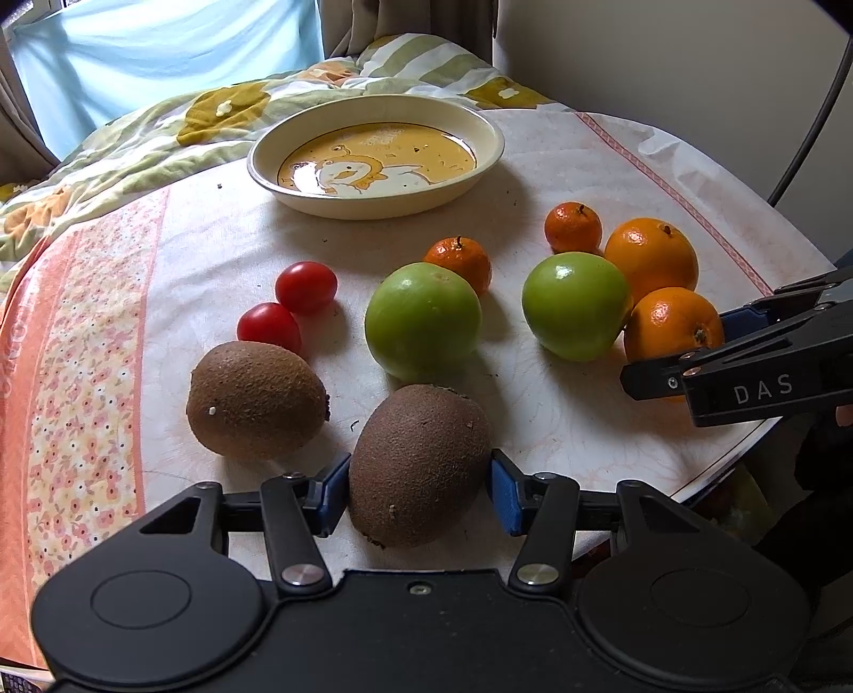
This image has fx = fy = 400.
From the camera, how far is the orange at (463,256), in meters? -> 0.194
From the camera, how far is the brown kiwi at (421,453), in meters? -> 0.122
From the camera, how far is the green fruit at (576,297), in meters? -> 0.163
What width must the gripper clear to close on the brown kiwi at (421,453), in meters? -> 0.043
